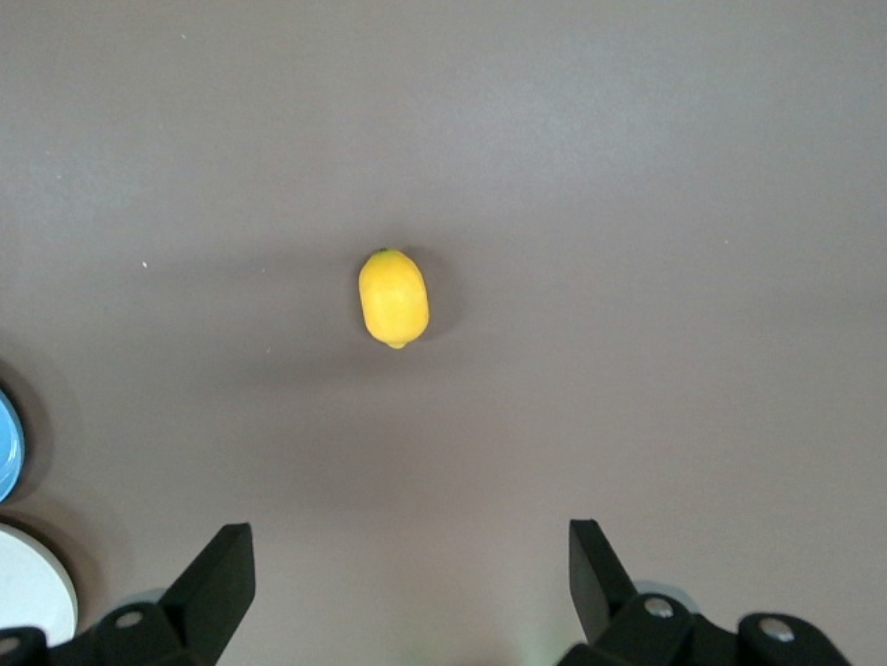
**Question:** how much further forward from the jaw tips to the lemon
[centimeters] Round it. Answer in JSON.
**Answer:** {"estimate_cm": 32}

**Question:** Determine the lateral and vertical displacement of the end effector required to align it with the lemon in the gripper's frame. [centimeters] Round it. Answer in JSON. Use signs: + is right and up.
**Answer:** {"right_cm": -3, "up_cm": 7}

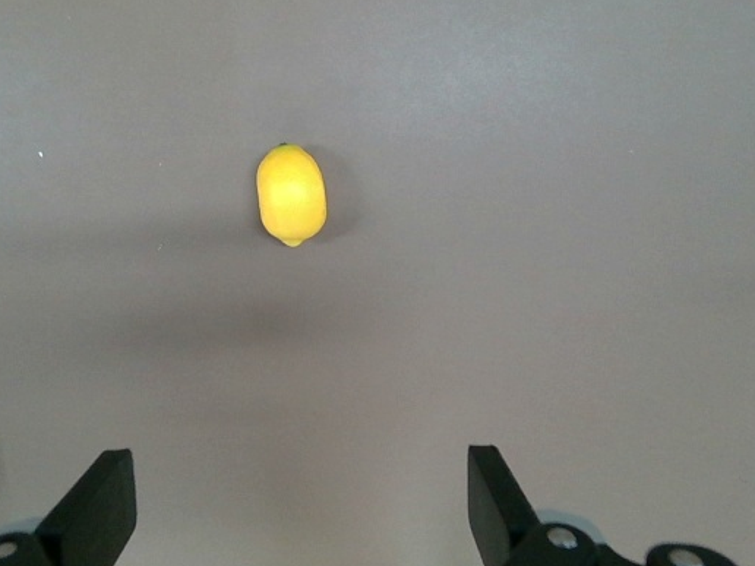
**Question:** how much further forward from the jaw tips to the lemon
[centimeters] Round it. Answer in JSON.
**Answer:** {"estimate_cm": 34}

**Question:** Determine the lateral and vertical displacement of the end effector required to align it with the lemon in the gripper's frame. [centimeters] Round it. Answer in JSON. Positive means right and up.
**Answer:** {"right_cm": -3, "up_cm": 7}

